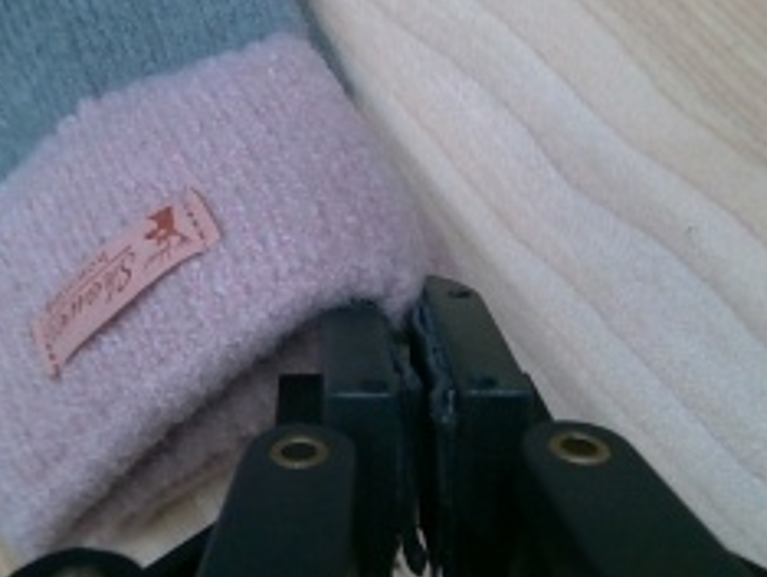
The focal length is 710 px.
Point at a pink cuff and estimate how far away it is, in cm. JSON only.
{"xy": [86, 444], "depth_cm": 9.5}
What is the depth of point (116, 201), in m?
0.113
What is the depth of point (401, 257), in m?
0.099
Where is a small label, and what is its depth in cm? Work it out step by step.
Pixel: (178, 231)
Edge pixels: (39, 346), (205, 208)
Size in pixels = sqrt((205 - 39)**2 + (346 - 208)**2) = 216 px
Real size ~ 3.1 cm
Distance from the camera = focal length * real size / size in pixels = 710 * 3.1 / 216 = 10.2 cm
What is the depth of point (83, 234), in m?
0.111
